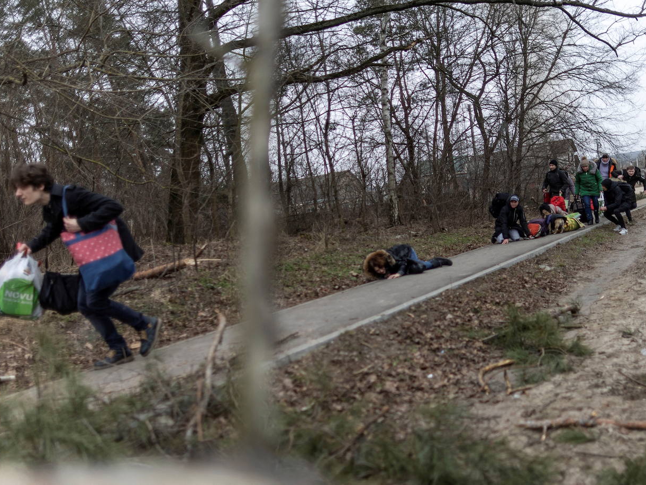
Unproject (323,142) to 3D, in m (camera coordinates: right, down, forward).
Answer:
(0.01, -2.88, 16.84)

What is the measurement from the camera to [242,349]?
2.36 metres

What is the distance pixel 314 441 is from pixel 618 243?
475 inches

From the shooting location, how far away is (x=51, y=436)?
3297mm

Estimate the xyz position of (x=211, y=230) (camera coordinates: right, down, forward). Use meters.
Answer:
(-2.22, -0.24, 11.67)

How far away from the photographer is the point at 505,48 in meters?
19.6

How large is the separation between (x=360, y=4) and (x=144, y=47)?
475 centimetres

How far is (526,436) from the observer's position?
3.65 metres

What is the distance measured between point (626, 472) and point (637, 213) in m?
20.2

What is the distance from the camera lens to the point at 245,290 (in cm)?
195

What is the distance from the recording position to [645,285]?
25.9 feet

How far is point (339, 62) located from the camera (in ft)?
45.2

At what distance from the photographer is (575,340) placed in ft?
17.7

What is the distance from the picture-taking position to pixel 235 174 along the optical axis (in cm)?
324

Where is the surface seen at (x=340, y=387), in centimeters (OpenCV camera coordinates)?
(13, 105, 422)

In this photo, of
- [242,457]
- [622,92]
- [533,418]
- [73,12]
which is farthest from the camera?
[622,92]

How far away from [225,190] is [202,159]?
2914 mm

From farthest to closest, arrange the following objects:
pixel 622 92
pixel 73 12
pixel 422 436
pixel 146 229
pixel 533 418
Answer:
pixel 622 92
pixel 146 229
pixel 73 12
pixel 533 418
pixel 422 436

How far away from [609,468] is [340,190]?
46.2ft

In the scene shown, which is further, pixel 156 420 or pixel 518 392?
pixel 518 392

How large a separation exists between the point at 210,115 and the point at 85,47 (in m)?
2.89

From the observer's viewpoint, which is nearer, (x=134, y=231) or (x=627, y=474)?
(x=627, y=474)

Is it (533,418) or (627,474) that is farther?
(533,418)
